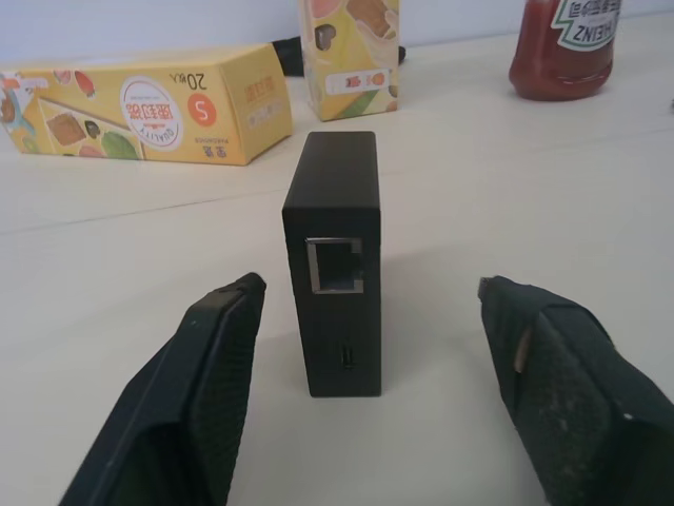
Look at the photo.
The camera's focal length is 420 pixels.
Q1. Would you say the small black box or the yellow cartons is farther from the camera?
A1. The yellow cartons.

Q2. What's the physical length of the small black box? Give it in m.
A2. Roughly 0.078 meters.

Q3. What would you say the width of the small black box is? Give it in m.
A3. Roughly 0.019 meters.

